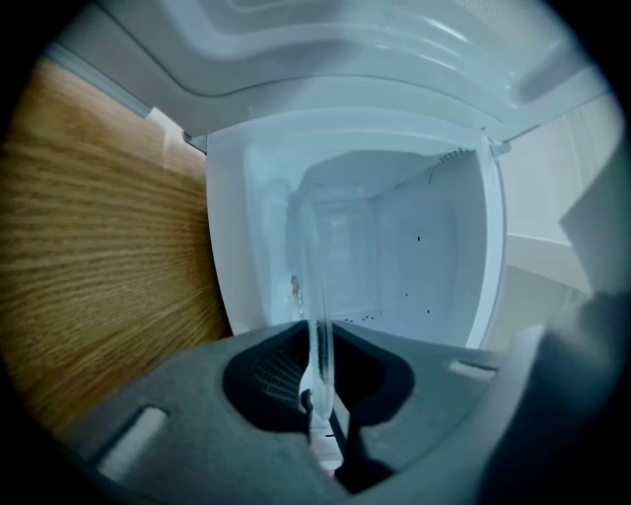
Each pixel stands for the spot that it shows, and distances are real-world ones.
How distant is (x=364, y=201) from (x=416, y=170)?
0.165 meters

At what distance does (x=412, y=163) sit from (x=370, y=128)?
91mm

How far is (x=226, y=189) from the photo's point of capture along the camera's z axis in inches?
2.93

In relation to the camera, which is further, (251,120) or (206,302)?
(206,302)

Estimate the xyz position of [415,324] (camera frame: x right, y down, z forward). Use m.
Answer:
(0.172, 0.127, 0.213)

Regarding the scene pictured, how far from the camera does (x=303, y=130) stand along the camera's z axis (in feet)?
0.237

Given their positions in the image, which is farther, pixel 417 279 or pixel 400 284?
pixel 400 284

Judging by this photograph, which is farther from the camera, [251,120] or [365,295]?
[365,295]

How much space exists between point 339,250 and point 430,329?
0.751 feet

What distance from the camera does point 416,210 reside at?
186 mm

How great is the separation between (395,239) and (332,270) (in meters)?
0.151

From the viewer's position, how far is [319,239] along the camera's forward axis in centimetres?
32.6

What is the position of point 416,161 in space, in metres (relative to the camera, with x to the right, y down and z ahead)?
(0.101, -0.089, 0.119)

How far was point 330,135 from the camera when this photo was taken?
7.8 cm

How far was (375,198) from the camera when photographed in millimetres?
298

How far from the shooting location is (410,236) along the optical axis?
8.53 inches

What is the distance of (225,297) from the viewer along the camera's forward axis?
0.083 meters

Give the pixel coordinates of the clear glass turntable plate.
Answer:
[317, 286]
